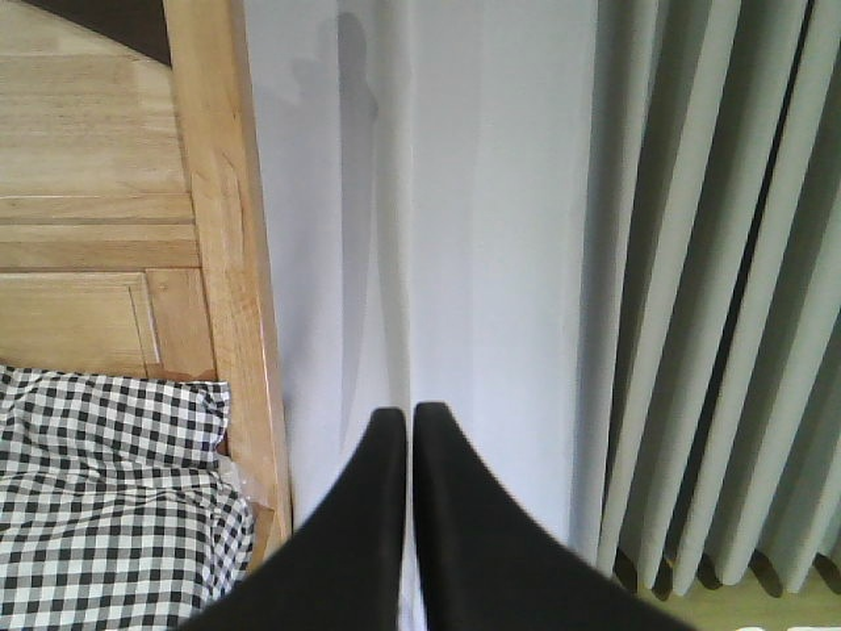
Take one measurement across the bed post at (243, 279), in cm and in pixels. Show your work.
Actual size ~ 7.1 cm
Endpoints: (206, 284), (268, 277)
Size in the image = sqrt((268 - 206)**2 + (284 - 277)**2) = 62 px
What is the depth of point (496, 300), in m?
0.852
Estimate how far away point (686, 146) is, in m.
0.862
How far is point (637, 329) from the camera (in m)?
0.978
